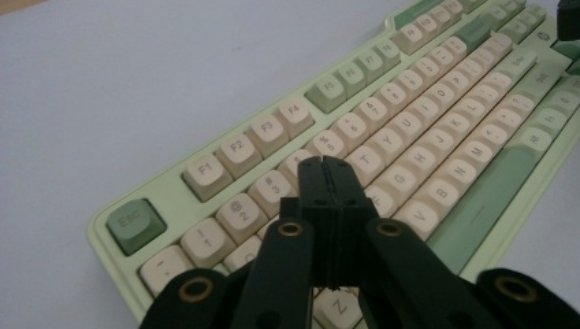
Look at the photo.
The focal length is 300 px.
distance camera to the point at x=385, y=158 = 16 centimetres
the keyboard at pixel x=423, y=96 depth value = 18 centimetres
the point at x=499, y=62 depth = 21 centimetres
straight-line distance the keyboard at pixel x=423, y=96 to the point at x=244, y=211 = 13 centimetres
